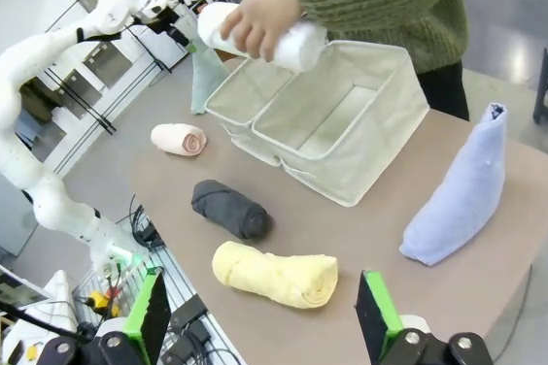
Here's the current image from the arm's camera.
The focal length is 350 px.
Query: Could you estimate how far the pale pink roll located at (178, 138) is from the camera? Measure in centimeters.
Result: Estimated at 97.3 centimeters.
Query: will need to grip the pale pink roll located at (178, 138), how wide is it
Measure in centimeters.
Result: The pale pink roll located at (178, 138): about 9.0 centimeters.
Query: Estimate how far the yellow roll located at (296, 281) lies from the pale pink roll located at (178, 138) in the physical scene. Measure in centimeters.
Result: That's roughly 61.0 centimeters.
Query: Need depth of the yellow roll located at (296, 281) from the camera. Measure in centimeters.
Result: 50.5 centimeters.
